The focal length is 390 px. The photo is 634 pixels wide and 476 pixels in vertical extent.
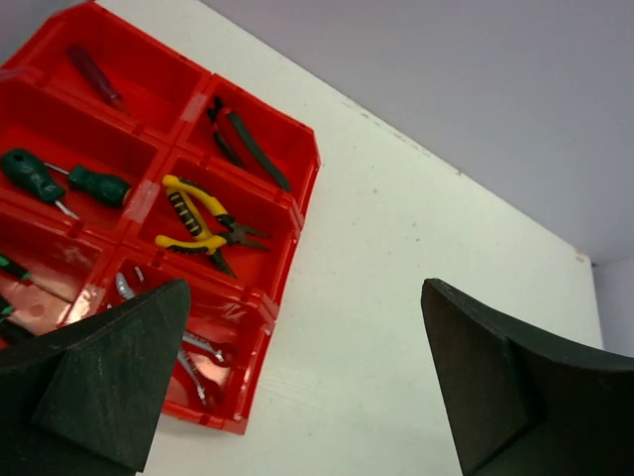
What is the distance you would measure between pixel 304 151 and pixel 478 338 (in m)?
0.451

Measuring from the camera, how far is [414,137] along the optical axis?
724 millimetres

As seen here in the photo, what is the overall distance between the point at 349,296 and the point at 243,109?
278 millimetres

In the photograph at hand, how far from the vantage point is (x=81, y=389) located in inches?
3.26

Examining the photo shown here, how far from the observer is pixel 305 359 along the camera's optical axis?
0.468 m

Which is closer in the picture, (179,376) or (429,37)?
(179,376)

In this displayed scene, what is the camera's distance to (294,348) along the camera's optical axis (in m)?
0.467

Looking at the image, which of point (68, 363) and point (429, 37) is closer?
point (68, 363)

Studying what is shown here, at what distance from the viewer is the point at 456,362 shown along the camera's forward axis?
0.369 feet

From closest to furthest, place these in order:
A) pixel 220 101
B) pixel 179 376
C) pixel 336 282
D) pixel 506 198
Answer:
pixel 179 376 < pixel 220 101 < pixel 336 282 < pixel 506 198

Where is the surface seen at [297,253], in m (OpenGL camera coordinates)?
(-0.029, -0.013, -0.516)

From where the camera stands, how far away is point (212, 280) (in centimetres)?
36.4

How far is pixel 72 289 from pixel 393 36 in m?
0.534

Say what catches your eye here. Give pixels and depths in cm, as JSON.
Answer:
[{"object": "wrenches", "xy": [189, 365], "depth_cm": 39.0}, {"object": "yellow pliers", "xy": [193, 223], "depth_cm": 40.1}]

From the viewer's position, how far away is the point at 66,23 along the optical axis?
415 mm

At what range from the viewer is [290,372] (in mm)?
455

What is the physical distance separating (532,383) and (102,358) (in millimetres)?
93

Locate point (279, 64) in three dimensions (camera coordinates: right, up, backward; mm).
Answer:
(-64, 287, -620)
